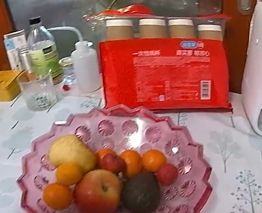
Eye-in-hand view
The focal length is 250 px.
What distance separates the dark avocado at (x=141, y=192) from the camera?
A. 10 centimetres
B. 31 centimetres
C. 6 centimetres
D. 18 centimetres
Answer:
B
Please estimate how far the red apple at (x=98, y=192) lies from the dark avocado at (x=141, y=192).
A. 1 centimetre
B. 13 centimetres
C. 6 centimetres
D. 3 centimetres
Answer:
C
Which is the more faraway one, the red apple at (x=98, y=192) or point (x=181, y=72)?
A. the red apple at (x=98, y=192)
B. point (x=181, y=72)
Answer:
B
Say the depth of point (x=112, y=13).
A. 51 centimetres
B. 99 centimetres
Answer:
A
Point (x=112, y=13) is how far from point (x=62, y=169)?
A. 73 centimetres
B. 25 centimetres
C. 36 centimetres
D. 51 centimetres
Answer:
C
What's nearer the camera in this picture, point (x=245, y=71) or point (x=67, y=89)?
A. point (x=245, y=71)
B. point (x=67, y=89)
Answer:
A
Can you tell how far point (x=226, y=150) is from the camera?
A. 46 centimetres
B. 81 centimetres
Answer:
A
